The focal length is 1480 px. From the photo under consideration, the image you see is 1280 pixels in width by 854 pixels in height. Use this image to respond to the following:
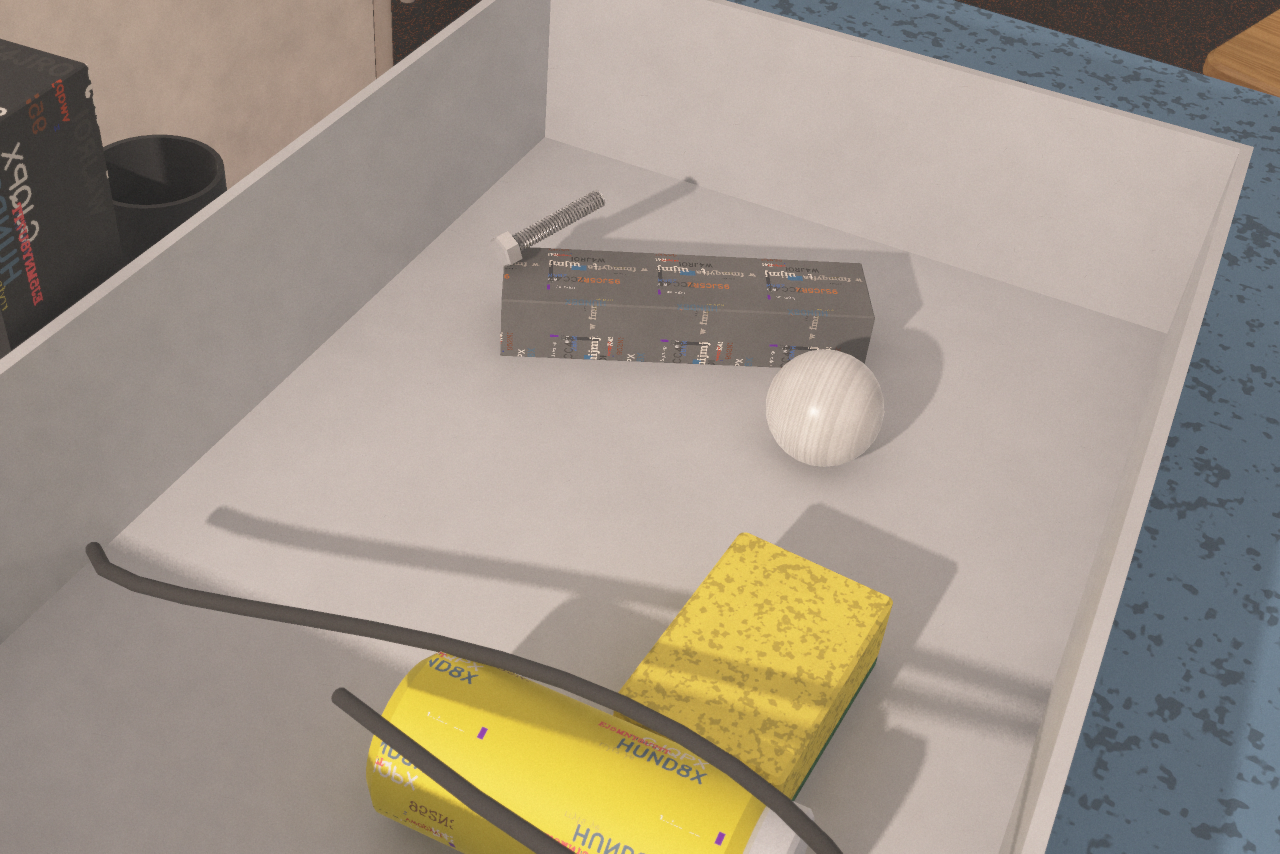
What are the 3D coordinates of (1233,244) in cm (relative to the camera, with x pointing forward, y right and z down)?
(90.1, 36.0, -11.1)

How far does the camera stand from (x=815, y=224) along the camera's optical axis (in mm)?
875

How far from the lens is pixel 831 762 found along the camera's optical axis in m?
0.585

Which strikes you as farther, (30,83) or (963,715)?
(963,715)

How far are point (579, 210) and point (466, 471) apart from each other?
0.158 m

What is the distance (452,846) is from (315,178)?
32.8 centimetres

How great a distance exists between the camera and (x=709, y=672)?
0.562 metres

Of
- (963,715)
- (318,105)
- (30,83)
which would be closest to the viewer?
(30,83)

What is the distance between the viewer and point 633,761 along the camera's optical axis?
1.640 feet

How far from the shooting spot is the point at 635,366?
0.762 metres

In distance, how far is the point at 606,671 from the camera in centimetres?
61.0

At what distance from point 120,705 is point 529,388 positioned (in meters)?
0.254

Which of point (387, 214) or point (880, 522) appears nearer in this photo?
point (880, 522)

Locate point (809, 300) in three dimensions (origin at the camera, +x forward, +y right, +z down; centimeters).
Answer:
(75.6, 8.6, -6.4)

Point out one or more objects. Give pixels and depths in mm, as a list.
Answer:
- box [681,308]: 743 mm
- ball [824,408]: 678 mm

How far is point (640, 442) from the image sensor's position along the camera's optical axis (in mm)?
718

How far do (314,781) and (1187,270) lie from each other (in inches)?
20.63

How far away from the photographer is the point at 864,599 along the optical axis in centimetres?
59.6
